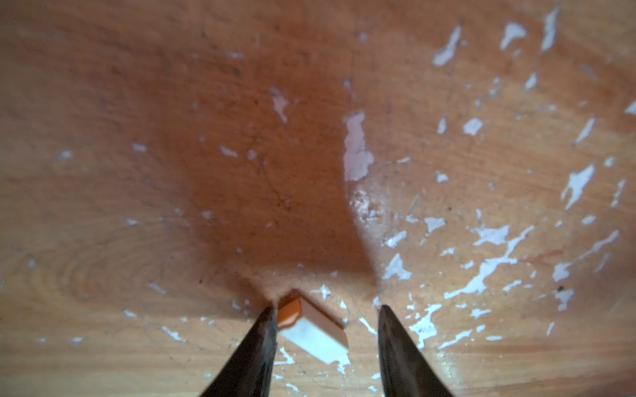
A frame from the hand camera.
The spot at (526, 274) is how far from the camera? About 116 millimeters.
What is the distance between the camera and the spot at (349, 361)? About 127 millimeters.
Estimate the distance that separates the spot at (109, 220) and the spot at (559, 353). About 308 millimeters.
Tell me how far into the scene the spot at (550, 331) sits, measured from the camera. About 160 millimeters.
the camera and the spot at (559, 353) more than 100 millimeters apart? Yes.
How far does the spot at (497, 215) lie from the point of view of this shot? About 91 millimeters.
